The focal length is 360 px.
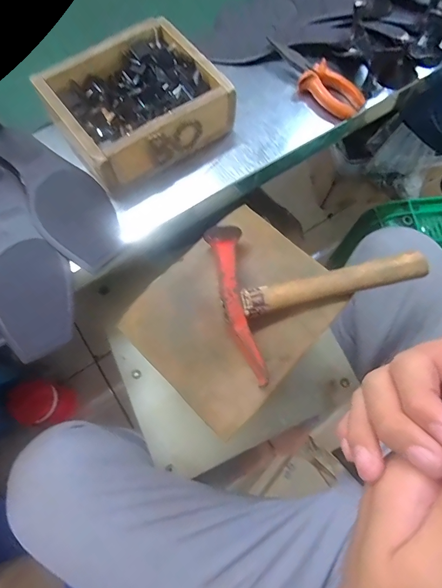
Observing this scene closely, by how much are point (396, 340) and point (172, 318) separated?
0.979 feet

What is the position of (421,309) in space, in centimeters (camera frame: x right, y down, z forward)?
(25.6, 2.0, 45.6)

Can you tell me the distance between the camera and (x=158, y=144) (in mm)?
392

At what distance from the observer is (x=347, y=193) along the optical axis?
1.28m

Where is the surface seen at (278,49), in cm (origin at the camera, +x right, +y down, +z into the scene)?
(7.8, -33.2, 48.5)

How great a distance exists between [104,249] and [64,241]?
0.138 ft

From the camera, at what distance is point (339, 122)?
0.48 meters

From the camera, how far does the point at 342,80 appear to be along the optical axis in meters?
0.47

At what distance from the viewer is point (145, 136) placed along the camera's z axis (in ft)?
1.24

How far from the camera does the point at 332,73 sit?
1.542 feet

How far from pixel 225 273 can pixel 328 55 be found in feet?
1.26

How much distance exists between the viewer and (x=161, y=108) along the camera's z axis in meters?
0.42

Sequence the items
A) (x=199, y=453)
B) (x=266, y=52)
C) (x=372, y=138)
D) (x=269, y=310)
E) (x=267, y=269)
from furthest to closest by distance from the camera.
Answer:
(x=372, y=138) → (x=266, y=52) → (x=199, y=453) → (x=267, y=269) → (x=269, y=310)

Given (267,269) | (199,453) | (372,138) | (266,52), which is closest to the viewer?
(267,269)

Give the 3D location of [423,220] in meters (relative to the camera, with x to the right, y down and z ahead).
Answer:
(0.384, -0.140, 0.676)

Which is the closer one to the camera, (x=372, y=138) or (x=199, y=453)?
(x=199, y=453)

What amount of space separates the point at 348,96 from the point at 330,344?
1.101 feet

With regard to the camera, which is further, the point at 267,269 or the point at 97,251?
the point at 97,251

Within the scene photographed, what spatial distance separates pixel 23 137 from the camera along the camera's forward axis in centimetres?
42.5

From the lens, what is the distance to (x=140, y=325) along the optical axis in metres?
0.33

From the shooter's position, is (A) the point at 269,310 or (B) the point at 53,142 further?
(B) the point at 53,142

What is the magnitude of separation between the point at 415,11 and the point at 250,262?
0.49 m

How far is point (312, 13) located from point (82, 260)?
48.3 centimetres
